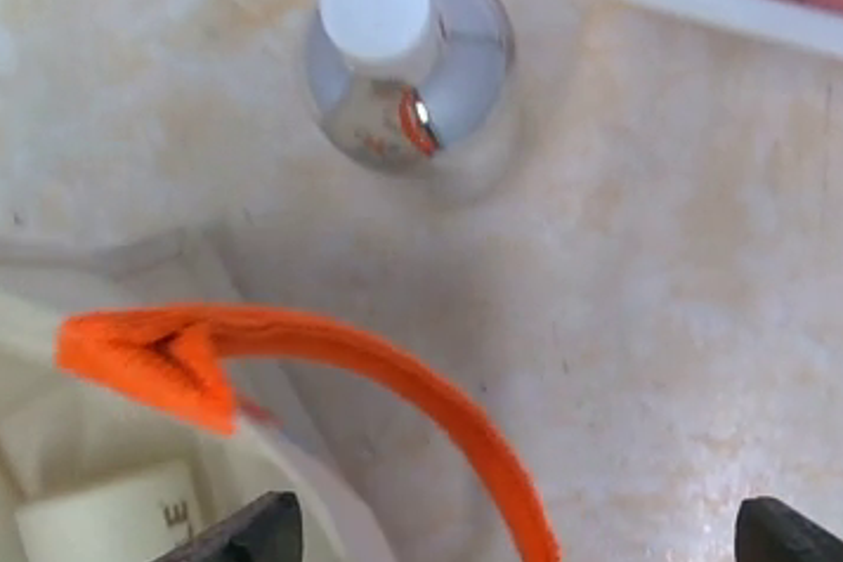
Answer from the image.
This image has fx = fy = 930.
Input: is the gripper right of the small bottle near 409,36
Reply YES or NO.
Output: YES
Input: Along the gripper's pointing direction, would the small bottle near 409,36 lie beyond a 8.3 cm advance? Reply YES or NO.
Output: YES
